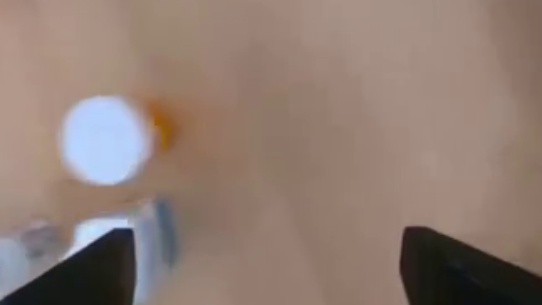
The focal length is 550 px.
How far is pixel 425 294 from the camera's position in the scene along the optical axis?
10.0 cm

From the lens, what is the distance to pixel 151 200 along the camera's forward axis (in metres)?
0.34

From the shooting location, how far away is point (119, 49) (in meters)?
0.32

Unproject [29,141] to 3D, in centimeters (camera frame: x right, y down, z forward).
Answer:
(-15.6, -0.7, 33.7)

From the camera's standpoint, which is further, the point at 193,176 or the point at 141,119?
the point at 193,176

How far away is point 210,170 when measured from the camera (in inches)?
13.00

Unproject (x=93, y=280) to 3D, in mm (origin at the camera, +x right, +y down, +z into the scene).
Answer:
(-27, 20, 81)

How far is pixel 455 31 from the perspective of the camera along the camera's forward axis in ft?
1.01

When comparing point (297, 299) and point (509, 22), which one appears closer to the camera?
point (509, 22)

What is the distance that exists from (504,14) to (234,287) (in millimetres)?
220

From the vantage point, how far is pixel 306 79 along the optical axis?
0.32 metres

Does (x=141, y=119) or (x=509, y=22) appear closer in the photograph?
(x=141, y=119)

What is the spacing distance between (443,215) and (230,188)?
4.90 inches

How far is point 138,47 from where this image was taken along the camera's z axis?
1.061 ft

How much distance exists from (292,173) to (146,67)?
0.11m

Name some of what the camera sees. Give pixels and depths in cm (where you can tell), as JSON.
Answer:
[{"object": "orange bottle", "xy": [111, 136], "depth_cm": 26.4}, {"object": "white-blue bottle", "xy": [138, 235]}, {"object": "clear bottle", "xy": [4, 260]}]

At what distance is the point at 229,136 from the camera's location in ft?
1.07

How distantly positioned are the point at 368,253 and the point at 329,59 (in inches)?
4.59
